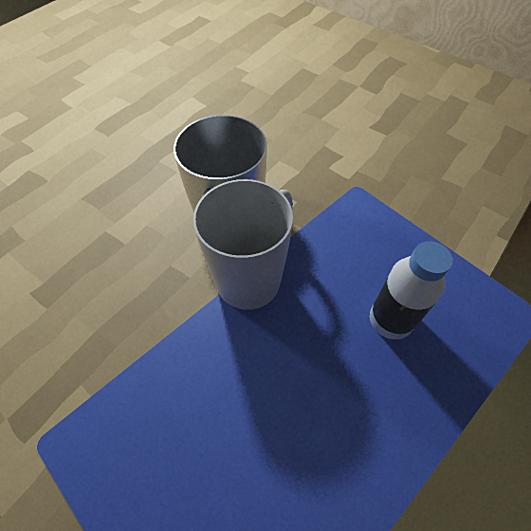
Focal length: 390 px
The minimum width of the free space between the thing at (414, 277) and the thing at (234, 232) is 9.4 cm.
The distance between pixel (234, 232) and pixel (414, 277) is 18.8 cm.
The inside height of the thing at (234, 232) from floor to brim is 11.0 cm.
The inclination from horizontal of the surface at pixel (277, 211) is 87°.
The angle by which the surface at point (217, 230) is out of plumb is 4°.
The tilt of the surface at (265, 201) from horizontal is 88°.
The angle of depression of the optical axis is 58°.
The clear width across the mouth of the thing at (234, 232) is 8.2 cm.
